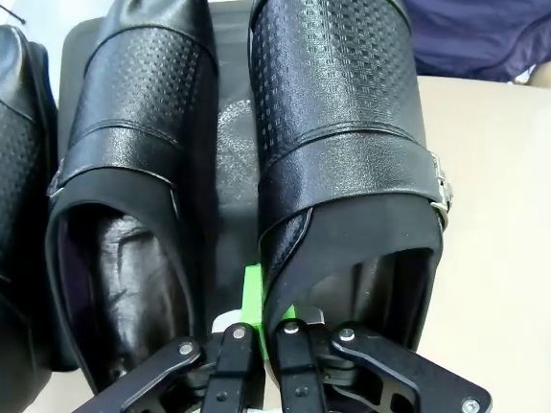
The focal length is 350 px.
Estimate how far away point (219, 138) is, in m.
0.217
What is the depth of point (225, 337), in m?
0.102
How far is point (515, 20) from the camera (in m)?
0.280
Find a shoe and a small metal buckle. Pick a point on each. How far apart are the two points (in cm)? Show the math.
Shoe: at (351, 226), depth: about 9.3 cm
Small metal buckle: at (442, 207), depth: about 10.2 cm
Difference across the image: about 3.4 cm
Depth difference = 10.2 - 9.3 = 0.9 cm
Distance = sqrt(difference across the image^2 + depth difference^2) = sqrt(3.4^2 + 0.9^2) = 3.5 cm
